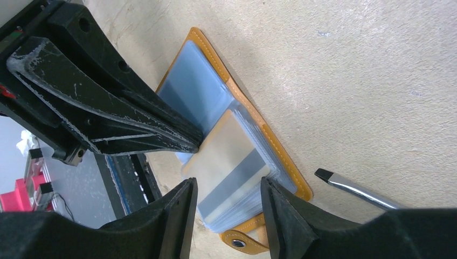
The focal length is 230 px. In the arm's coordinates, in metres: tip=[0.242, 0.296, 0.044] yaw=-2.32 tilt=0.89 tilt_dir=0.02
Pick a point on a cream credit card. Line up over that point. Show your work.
Cream credit card: at (228, 164)
Where the gripper would land: (247, 166)
Offset right in the picture: about -0.017 m
Offset up in the picture: about -0.004 m
Picture right, in the arm's axes = (cos(yaw), sin(yaw)) = (cos(-2.32), sin(-2.32)) = (-0.681, -0.732)
Picture up, in the arm's axes = (-sin(yaw), cos(yaw)) = (0.732, -0.681)
Move = offset right * picture right + offset up * picture up = -0.017 * (-0.681, -0.732) + (-0.004) * (0.732, -0.681) = (0.009, 0.015) m
Target = tip + move = (0.242, 0.296) + (0.009, 0.015) = (0.251, 0.311) m
Distance to move = sqrt(0.009^2 + 0.015^2) = 0.017 m
Lined up before moving (within 0.02 m)? 0.017 < 0.02, so yes
